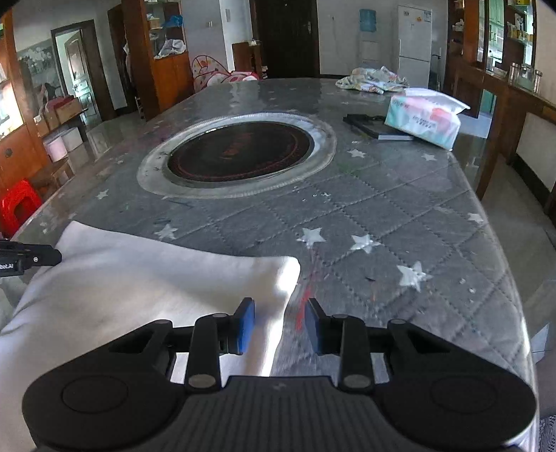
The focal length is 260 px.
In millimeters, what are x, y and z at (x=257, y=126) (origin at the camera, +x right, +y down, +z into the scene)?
(-37, -182, 456)

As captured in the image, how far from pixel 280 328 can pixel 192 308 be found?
0.065 metres

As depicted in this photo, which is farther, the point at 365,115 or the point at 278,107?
the point at 278,107

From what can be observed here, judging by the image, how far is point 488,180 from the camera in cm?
120.8

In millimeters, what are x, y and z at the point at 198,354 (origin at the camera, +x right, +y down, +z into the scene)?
(-23, 36, 65)

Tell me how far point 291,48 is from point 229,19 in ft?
3.751

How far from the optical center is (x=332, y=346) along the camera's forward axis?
9.1 cm

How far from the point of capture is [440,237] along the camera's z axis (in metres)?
0.212

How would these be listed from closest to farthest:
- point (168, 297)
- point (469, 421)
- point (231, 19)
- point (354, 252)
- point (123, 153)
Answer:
point (469, 421) < point (168, 297) < point (354, 252) < point (123, 153) < point (231, 19)

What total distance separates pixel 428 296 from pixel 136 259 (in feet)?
0.807

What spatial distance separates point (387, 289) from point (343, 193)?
126mm

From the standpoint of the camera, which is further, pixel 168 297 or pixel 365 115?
pixel 365 115

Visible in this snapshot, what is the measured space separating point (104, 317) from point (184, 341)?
14.1 cm

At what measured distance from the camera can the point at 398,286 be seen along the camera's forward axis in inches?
7.05

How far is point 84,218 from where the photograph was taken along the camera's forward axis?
287 millimetres

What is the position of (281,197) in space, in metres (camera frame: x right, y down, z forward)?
(0.004, -0.030, 0.275)

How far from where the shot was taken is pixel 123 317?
16.8 cm

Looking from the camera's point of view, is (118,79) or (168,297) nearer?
(168,297)

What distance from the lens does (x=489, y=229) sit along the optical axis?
21.4 centimetres

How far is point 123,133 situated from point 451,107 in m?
3.585

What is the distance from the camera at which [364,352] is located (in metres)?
0.066

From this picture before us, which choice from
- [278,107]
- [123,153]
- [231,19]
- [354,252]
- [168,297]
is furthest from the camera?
[231,19]

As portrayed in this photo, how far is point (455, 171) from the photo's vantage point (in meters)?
0.301
